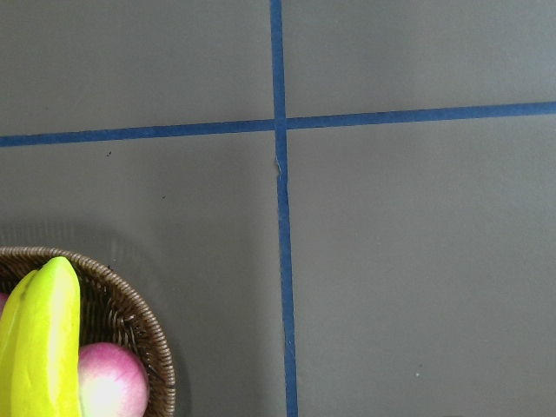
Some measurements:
[INFO] camera depth of the pink fruit seen at (109,383) (meters): 0.306
[INFO] farther one between the basket seen at (147,330) and the spot at (29,330): basket seen at (147,330)
[INFO] 3D distance between the basket seen at (147,330) and the pink fruit seen at (109,383) (meters): 0.050
[INFO] the spot at (234,296) camera depth (meters): 0.365
[INFO] distance camera to the spot at (305,20) (meters): 0.354
[INFO] the spot at (459,319) depth estimate (meters): 0.351
[INFO] the spot at (252,165) depth from viewpoint (meters): 0.361
[INFO] the spot at (496,129) distance from viewpoint (meters): 0.344
